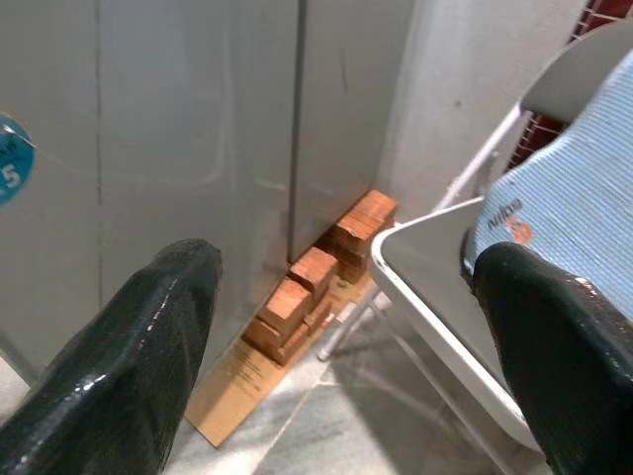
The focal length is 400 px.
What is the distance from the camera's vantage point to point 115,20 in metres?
0.30

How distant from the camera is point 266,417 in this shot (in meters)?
0.84

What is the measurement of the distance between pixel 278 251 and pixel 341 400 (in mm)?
369

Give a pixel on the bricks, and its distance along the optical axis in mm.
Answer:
(297, 297), 837 mm

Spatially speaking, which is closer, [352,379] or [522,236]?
[522,236]

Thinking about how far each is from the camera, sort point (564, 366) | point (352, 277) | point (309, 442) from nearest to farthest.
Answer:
point (564, 366)
point (309, 442)
point (352, 277)

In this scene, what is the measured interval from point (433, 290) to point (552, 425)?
0.54m

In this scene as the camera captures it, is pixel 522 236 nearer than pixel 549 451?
No

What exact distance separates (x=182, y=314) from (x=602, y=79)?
0.73 meters

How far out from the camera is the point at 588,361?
62 millimetres

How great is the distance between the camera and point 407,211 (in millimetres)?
1133

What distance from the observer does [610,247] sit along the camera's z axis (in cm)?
50.6

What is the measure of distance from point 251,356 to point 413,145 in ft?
2.15

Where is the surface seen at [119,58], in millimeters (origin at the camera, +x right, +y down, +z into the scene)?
(-159, -141, 320)

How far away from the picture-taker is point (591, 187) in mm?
534

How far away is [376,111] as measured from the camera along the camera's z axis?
2.915ft

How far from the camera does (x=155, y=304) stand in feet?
0.22

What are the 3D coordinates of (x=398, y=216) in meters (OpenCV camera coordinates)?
(0.239, -0.048, 1.160)
